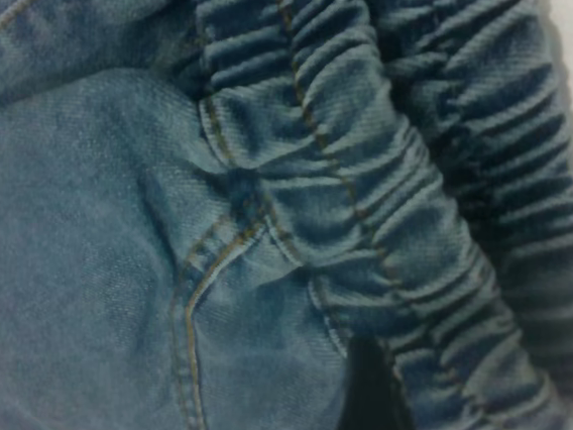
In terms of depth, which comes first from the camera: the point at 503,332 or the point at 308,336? The point at 503,332.
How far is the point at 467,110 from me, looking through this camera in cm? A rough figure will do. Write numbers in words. Thirteen centimetres.
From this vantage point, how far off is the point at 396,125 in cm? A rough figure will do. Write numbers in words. Twelve centimetres.
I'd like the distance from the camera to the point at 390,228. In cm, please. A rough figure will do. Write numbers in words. Thirteen centimetres.
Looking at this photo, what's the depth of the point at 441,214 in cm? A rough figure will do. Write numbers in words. Twelve centimetres.
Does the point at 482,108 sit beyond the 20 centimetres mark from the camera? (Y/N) N.
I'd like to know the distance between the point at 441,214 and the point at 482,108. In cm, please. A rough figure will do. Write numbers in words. Three centimetres.
